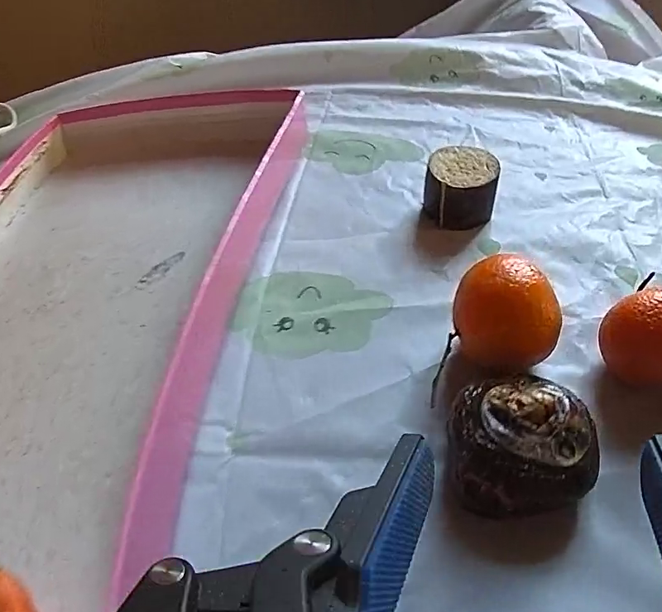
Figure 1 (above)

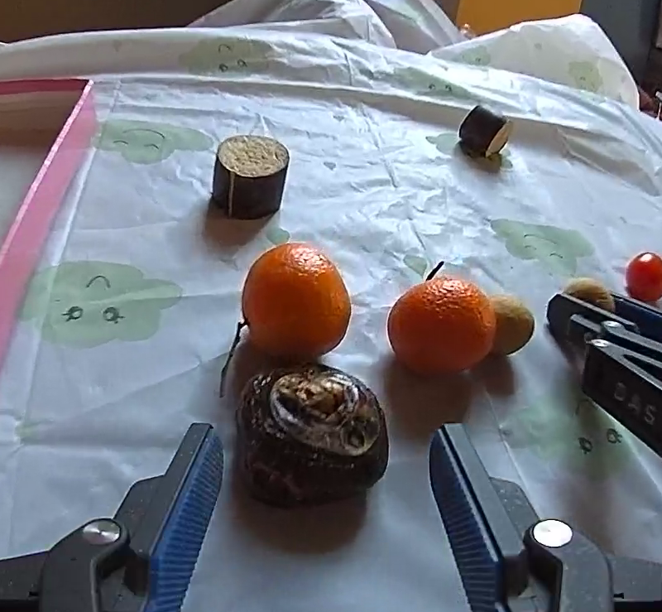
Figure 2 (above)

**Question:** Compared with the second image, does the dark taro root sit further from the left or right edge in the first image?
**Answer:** left

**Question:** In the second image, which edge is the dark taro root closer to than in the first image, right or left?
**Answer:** left

